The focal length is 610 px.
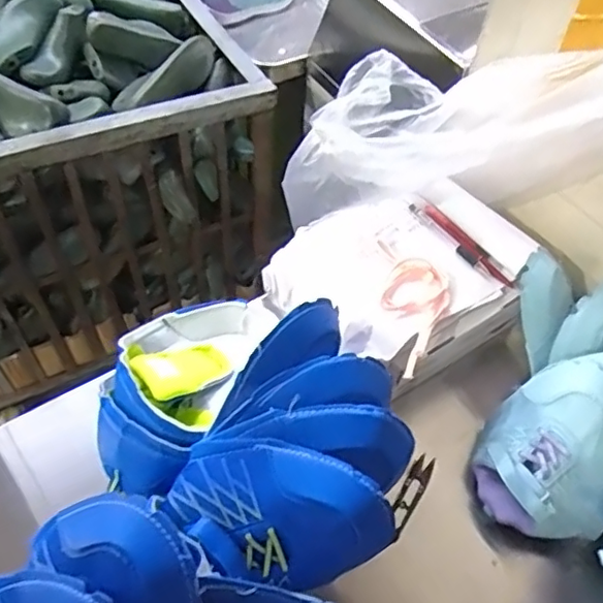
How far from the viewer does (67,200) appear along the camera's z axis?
3.505 feet

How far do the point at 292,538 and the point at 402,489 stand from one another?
194 millimetres

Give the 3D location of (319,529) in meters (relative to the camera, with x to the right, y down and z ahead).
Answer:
(0.015, 0.184, 0.494)

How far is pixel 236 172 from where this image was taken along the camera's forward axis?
1.26 metres

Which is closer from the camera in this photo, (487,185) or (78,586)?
(78,586)

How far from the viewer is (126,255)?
48.55 inches

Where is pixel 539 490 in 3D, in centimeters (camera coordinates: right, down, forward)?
(23.1, 18.4, 59.3)

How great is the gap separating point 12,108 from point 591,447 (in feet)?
3.65

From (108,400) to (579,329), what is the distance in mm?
492

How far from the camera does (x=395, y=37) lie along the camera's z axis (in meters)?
1.21

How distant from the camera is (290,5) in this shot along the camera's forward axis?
1322 millimetres

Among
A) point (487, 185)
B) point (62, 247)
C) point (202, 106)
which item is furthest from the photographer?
point (62, 247)

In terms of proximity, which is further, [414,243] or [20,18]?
[20,18]

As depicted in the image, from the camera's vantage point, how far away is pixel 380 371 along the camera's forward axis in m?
0.56

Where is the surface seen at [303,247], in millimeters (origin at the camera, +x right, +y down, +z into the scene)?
(2, -66, 741)

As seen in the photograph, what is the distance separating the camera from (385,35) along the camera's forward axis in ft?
3.94

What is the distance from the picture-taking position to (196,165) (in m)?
1.10

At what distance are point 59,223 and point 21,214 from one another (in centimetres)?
6.9

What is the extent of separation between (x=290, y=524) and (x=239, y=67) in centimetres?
87.6

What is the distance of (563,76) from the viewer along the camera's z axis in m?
0.58

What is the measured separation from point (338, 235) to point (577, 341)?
0.29 metres

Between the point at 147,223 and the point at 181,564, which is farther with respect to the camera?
the point at 147,223

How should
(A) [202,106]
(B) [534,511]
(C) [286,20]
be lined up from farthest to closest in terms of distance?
(C) [286,20] → (A) [202,106] → (B) [534,511]
